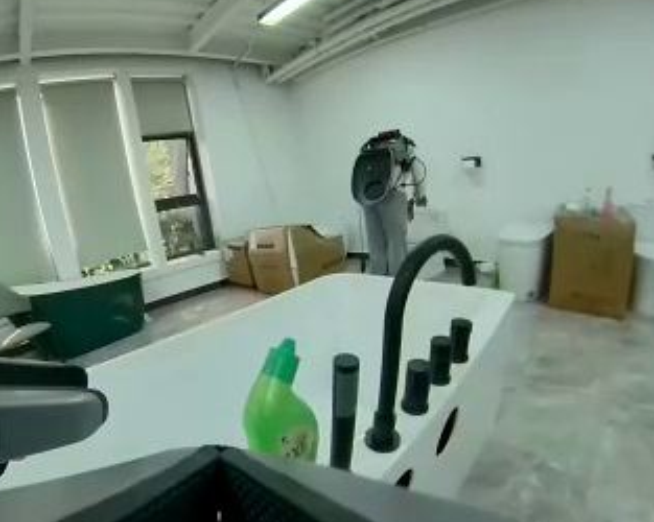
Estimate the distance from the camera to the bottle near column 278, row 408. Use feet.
0.8ft.
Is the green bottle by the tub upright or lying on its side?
Upright
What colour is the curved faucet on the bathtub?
Black
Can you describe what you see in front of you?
A white bathtub with black fixtures and a green bottle is in front of me, in a white-walled room with windows, cardboard boxes and someone or something in grey trousers wearing a backpack-like device near the far wall.
